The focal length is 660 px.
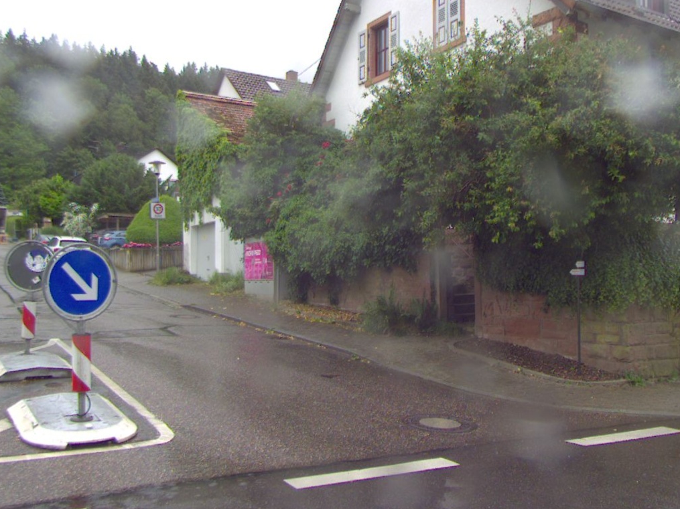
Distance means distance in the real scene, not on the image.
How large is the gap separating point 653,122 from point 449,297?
556cm

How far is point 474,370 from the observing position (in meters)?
9.60

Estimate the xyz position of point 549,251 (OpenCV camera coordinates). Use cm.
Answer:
(336, -5, 1069)

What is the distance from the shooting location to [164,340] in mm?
6095

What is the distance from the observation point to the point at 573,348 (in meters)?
10.2

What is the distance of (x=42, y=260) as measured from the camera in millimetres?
5743

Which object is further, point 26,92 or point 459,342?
point 459,342

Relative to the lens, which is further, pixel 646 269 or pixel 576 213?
pixel 646 269

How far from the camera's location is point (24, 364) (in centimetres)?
555

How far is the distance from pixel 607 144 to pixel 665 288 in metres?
2.73

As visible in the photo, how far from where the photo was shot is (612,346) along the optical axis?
32.3 feet

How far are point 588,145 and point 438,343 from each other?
4117mm

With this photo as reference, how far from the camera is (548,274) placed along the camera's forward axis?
34.5 ft

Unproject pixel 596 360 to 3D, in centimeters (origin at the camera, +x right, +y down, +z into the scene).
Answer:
(389, 156, 1004)

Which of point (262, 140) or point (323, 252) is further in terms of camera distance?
point (262, 140)

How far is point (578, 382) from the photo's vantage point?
31.1ft

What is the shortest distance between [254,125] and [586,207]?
1134 centimetres

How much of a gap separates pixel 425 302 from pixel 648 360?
432cm

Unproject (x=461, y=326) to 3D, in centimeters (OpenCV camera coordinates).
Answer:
(227, 130, 1230)

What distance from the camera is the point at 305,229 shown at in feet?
50.6

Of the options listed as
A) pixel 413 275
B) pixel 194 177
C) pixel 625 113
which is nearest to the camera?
pixel 625 113

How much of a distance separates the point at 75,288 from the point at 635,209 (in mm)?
7876

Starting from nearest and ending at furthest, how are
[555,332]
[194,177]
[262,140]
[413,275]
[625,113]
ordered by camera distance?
[625,113] → [555,332] → [413,275] → [262,140] → [194,177]
